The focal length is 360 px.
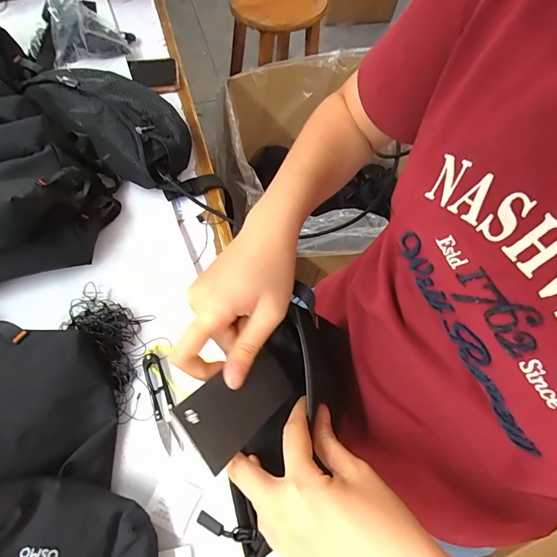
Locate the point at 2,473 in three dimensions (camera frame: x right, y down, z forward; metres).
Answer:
(-0.232, 0.164, 0.284)

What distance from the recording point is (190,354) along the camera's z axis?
0.758ft

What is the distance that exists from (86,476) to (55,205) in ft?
0.893

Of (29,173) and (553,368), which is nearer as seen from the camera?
(553,368)

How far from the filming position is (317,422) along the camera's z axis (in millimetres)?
253

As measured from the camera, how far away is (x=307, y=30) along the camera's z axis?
1.077m

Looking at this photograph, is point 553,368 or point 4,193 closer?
point 553,368

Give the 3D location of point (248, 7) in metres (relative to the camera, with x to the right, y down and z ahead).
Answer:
(-0.086, -0.743, 1.014)

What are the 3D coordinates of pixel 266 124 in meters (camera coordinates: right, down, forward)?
(-0.035, -0.431, 1.025)

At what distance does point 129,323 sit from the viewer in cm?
39.8

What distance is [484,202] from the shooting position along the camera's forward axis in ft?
0.701

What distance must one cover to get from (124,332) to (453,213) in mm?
335

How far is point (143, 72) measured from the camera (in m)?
0.646

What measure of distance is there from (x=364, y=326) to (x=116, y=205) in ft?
1.175

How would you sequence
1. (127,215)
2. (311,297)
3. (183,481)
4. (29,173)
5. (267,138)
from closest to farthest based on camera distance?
1. (311,297)
2. (183,481)
3. (29,173)
4. (127,215)
5. (267,138)

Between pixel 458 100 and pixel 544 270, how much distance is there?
115mm

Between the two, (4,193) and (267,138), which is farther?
(267,138)

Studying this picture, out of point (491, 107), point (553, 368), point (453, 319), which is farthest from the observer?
point (453, 319)

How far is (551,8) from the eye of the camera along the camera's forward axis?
18.4 cm

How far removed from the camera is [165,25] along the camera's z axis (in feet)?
2.221

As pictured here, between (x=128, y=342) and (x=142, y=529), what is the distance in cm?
18.1

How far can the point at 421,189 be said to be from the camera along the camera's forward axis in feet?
0.830
